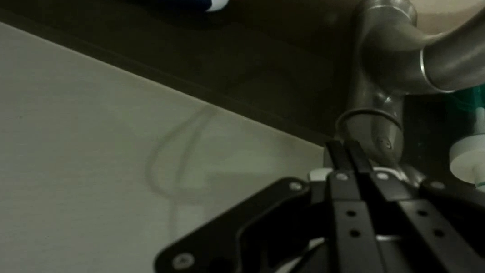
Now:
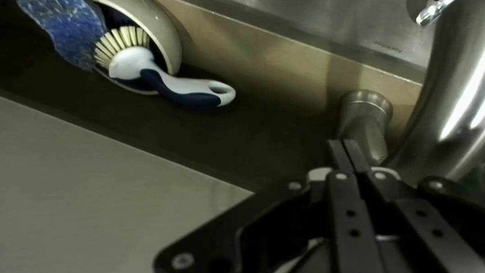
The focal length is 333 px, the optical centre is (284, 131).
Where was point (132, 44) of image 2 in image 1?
out of view
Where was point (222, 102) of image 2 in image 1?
[214, 5]
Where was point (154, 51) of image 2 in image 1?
out of view
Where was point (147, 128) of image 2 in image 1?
[117, 37]
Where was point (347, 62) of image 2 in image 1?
out of view
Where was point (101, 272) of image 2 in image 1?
[65, 202]
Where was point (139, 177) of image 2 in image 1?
[109, 94]
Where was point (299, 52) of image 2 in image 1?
out of view
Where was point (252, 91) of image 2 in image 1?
out of view
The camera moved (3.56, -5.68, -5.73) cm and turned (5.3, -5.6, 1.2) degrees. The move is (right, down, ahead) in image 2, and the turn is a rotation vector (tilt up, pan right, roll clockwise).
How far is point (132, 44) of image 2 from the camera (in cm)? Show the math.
In image 1: out of view, so can't triangulate
Depth by eye ≈ 36.8 cm
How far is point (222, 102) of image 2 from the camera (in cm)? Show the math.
In image 1: (214, 5)
Lens distortion: small
Corrected for the turn = (214, 5) rotated by (-5.3, 5.6, -1.2) degrees = (247, 42)
Parallax in y = 42 − 102 = -60 px
Pixels from centre = 42 − 131 = -89 px
Depth = (focal length × move down − pixels from centre × move ahead) / parallax = (333 × (-5.68) − (-89) × (-5.73)) / (-60) = (-1891.44 − 509.97) / (-60) = -2401.41 / (-60) = 40.0 cm
